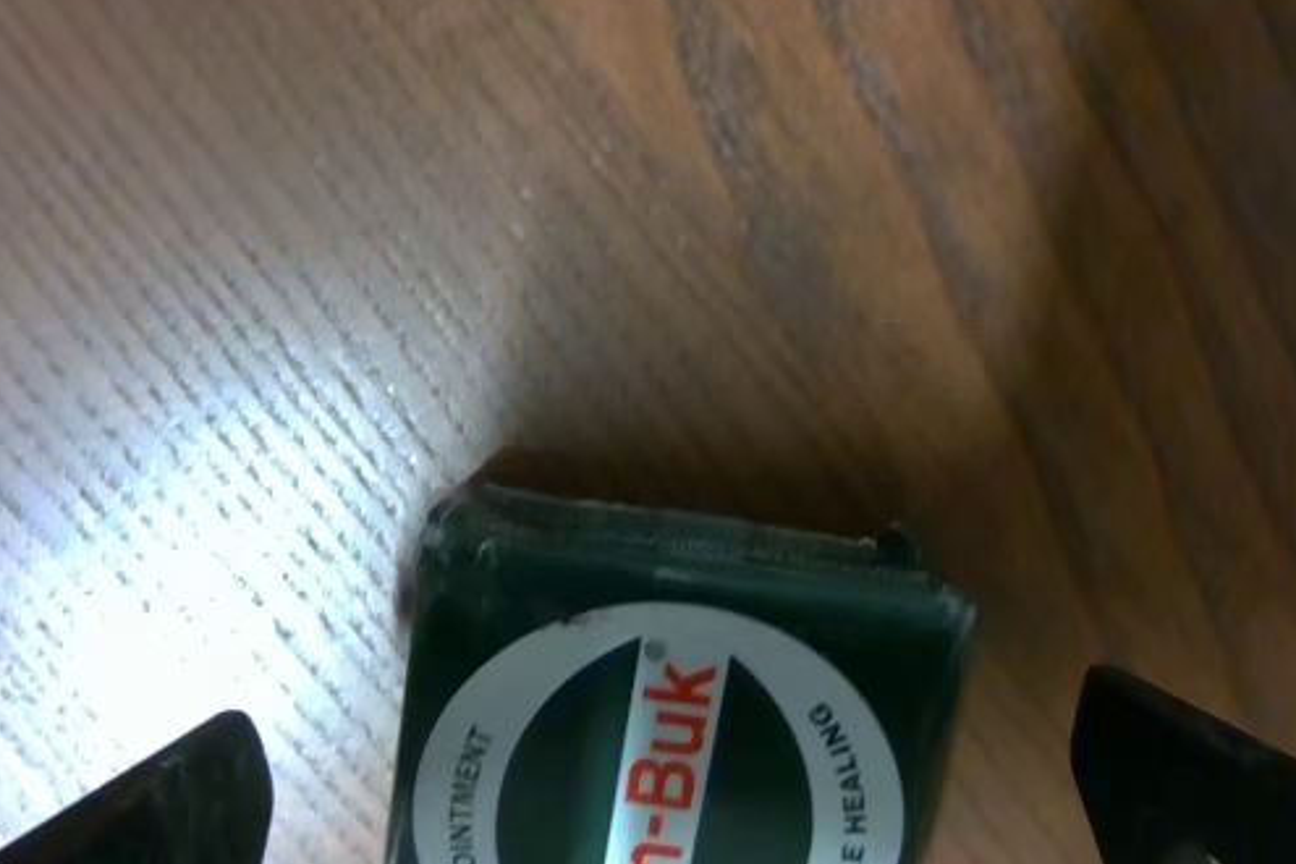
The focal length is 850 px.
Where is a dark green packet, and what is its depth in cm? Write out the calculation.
Location: (687, 668)
Edge pixels: (407, 701), (944, 757)
Size in the image = sqrt((944 - 407)^2 + (757 - 701)^2) = 540 px
Physical size ≈ 6.0 cm
Distance from the camera = focal length * physical size / size in the image = 850 * 6.0 / 540 = 9.4 cm
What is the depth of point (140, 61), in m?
0.104
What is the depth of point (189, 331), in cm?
11.0
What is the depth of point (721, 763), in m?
0.094
